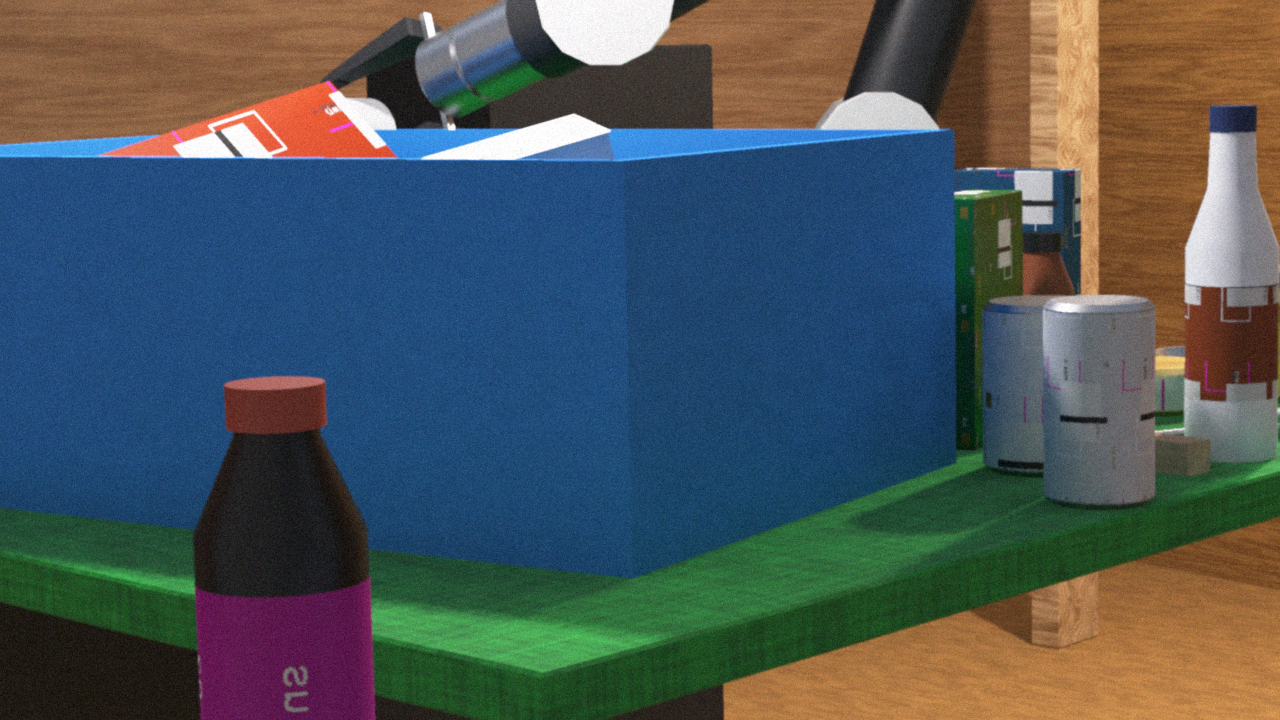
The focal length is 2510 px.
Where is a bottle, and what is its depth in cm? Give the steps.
Location: (1232, 301)
Edges: (1232, 105), (1232, 461)
Span in pixels = 461 - 105 = 356 px
Actual span ≈ 23.1 cm
Depth = focal length × actual span / span in pixels = 2510 × 23.1 / 356 = 162.9 cm
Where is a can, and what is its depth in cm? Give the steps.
Location: (1099, 401)
Edges: (1099, 295), (1099, 509)
Span in pixels = 509 - 295 = 214 px
Actual span ≈ 12.6 cm
Depth = focal length × actual span / span in pixels = 2510 × 12.6 / 214 = 147.8 cm
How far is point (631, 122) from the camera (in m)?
3.585
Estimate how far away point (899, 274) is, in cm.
157.4
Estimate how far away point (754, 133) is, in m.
1.700
